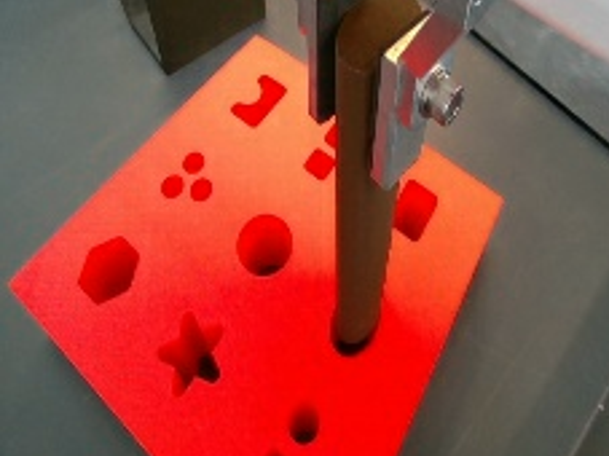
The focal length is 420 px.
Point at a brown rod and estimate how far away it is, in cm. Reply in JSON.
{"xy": [363, 207], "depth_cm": 16.1}
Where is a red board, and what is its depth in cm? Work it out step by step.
Pixel: (194, 291)
Endpoints: (139, 153), (412, 419)
Apparent span = sqrt((412 - 139)^2 + (419 - 153)^2) = 381 px
Physical span: about 22.6 cm
Depth = focal length * physical span / apparent span = 420 * 22.6 / 381 = 24.9 cm
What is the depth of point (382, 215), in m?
0.167
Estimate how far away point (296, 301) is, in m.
0.253
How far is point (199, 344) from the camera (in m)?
0.262
